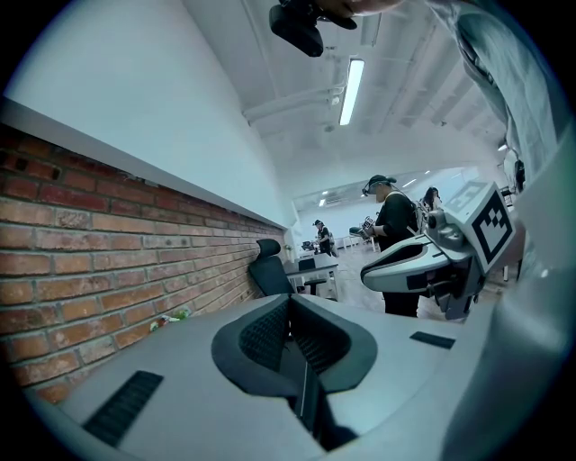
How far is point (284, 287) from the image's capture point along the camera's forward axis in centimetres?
140.4

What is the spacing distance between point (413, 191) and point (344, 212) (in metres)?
2.707

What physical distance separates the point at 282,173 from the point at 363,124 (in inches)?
99.81

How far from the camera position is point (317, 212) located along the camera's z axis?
457.9cm

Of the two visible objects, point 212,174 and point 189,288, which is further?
point 212,174

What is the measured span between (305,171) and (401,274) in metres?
3.560

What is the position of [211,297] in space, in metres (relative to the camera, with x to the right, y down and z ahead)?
(-0.432, 0.378, 0.658)

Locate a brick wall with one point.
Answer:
(109, 270)

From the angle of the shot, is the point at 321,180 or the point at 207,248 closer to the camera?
the point at 207,248

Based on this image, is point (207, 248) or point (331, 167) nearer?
point (207, 248)

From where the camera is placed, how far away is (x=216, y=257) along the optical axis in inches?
32.84

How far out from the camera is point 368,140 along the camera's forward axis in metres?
2.977

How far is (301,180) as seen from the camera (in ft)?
10.931

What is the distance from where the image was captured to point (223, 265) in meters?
0.880

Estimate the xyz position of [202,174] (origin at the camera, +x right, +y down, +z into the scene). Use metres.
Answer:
(-0.517, -0.336, 0.706)

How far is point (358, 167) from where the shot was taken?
10.153 ft

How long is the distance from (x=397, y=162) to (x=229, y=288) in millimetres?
4496

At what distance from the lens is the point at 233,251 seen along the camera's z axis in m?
1.066
